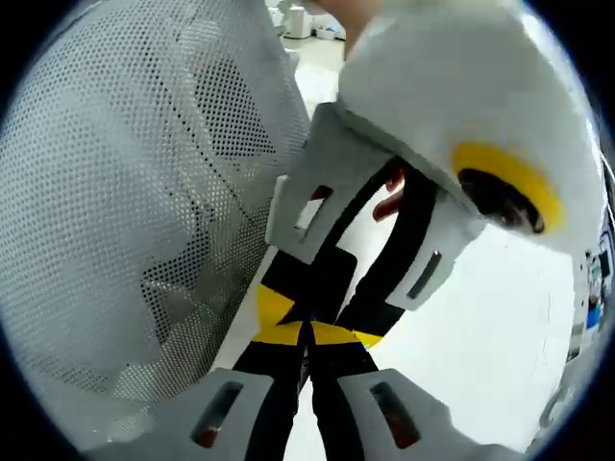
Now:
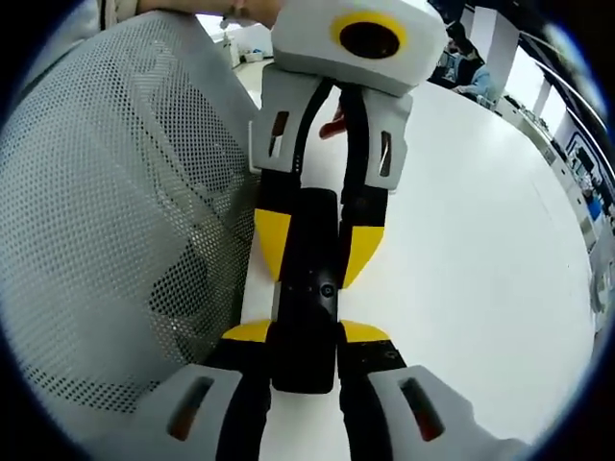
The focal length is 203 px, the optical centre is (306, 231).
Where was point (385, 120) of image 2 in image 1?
[446, 236]
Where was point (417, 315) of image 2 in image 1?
hidden
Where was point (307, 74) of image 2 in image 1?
[377, 144]
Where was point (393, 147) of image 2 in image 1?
[437, 270]
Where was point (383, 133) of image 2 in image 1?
[435, 253]
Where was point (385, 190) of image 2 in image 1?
[403, 310]
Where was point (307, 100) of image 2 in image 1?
[362, 181]
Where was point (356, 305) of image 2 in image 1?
hidden
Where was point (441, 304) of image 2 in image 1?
hidden
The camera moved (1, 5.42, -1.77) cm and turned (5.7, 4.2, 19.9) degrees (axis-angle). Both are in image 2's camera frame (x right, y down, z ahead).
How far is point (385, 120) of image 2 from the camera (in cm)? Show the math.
Same point in image 1: (446, 236)
Lens distortion: too large to triangulate
Depth by eye ≈ 9.6 cm
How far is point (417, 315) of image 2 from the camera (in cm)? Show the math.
Same point in image 1: hidden, so can't triangulate
Depth by eye ≈ 12.8 cm
